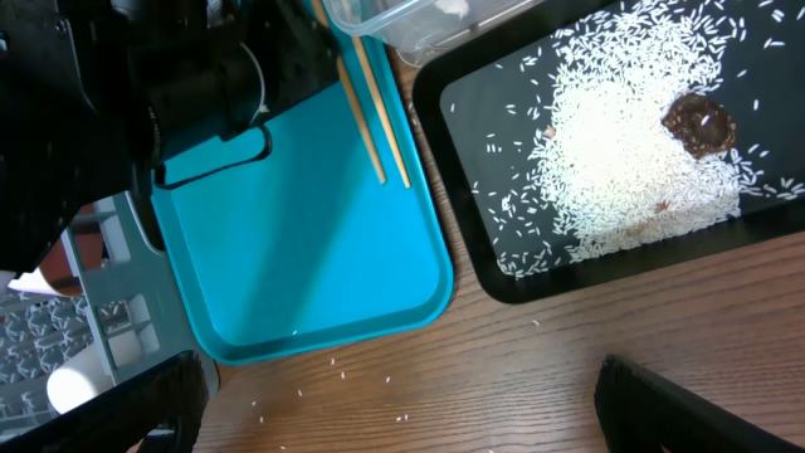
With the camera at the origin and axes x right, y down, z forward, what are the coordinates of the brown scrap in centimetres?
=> (19.0, -6.4, 25.4)
